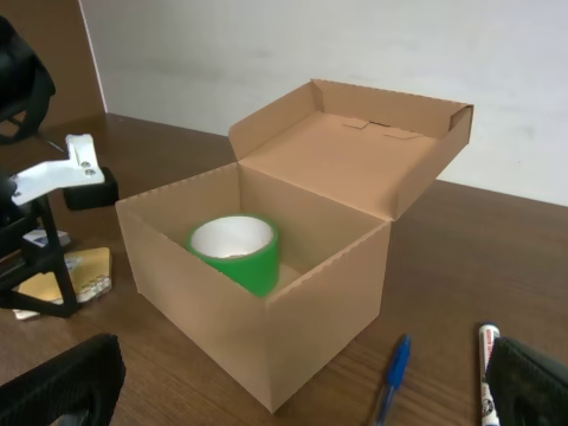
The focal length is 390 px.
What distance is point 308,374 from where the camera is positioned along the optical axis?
0.286 m

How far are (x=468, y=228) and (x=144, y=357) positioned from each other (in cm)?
39.2

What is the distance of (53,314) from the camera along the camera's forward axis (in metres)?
0.346

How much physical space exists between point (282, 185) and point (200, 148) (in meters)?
0.432

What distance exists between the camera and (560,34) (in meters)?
0.442

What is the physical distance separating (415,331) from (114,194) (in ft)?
0.976

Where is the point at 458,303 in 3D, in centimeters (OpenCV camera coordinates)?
(16.7, 8.6, 35.6)

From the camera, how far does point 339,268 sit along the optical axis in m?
0.266

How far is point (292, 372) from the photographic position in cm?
26.6

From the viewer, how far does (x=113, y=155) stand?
0.742m

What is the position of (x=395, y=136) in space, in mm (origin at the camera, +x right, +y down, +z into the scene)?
(119, -81, 402)

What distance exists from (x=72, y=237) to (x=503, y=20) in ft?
1.982

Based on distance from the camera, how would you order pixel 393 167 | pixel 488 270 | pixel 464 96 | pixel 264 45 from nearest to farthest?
pixel 393 167, pixel 488 270, pixel 464 96, pixel 264 45

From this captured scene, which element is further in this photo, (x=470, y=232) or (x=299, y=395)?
(x=470, y=232)

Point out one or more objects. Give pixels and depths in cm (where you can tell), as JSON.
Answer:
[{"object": "tape roll", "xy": [238, 256]}, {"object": "box", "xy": [322, 295], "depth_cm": 26.0}]

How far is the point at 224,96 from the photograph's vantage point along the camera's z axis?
0.779 metres

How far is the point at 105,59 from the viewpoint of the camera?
0.940 meters

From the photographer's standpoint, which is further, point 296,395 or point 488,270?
point 488,270
